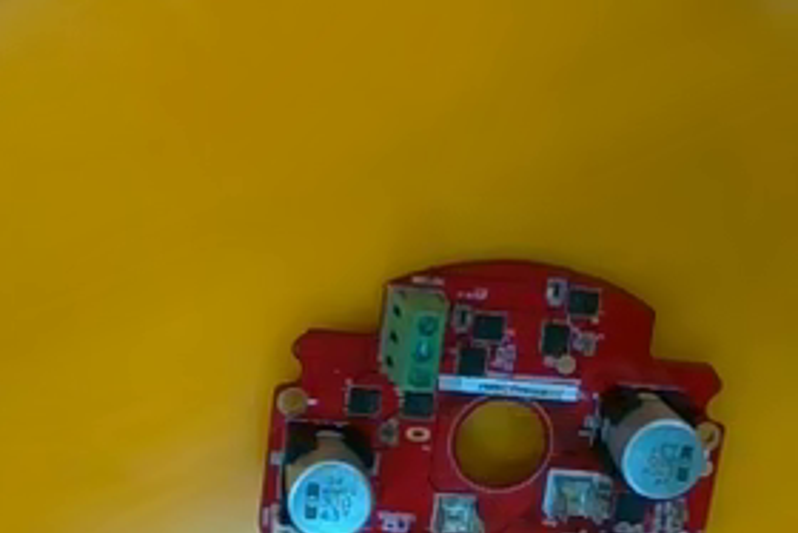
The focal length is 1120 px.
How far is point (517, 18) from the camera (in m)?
0.202
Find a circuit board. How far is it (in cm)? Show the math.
Pixel: (400, 471)
Opposite edges: (270, 448), (709, 497)
Size in pixels = sqrt((709 - 270)**2 + (497 - 448)**2) = 442 px
True size ~ 9.0 cm
Distance = focal length * true size / size in pixels = 1120 * 9.0 / 442 = 22.8 cm
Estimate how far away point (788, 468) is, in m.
0.238
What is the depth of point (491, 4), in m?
0.201
